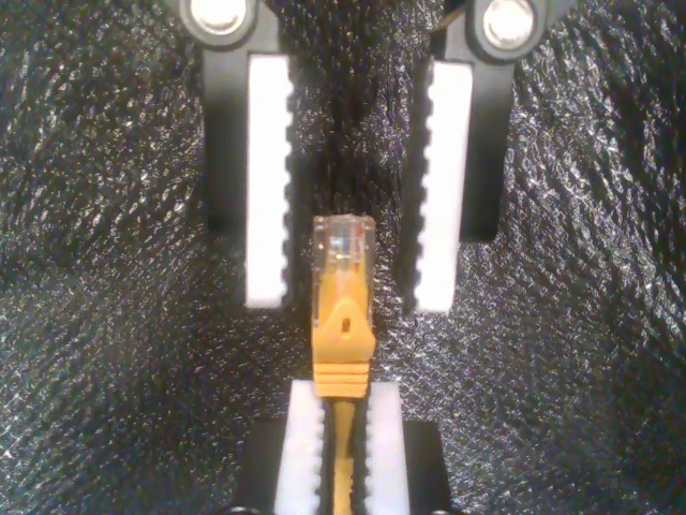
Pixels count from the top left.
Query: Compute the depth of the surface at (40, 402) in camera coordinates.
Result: Close to 36.6 centimetres.
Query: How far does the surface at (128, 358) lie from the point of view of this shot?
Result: It's roughly 37.1 centimetres from the lens.
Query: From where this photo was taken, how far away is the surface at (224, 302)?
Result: Around 37.7 centimetres.
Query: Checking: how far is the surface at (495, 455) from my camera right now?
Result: 37.5 centimetres or so.
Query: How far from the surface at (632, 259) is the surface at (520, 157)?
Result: About 9.1 centimetres.
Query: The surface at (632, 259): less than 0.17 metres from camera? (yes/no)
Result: No
